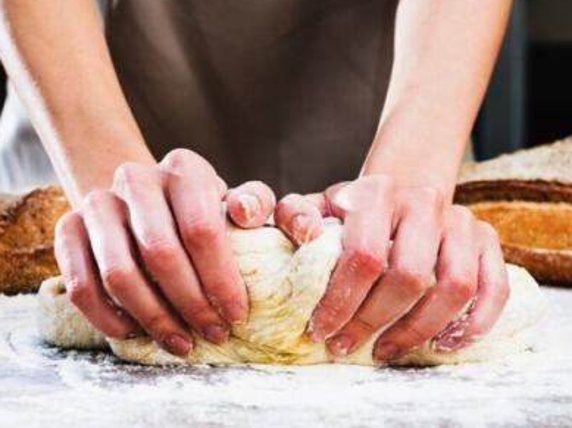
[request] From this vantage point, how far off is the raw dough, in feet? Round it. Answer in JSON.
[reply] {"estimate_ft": 4}
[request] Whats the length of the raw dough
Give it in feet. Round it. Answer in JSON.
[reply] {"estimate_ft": 1}
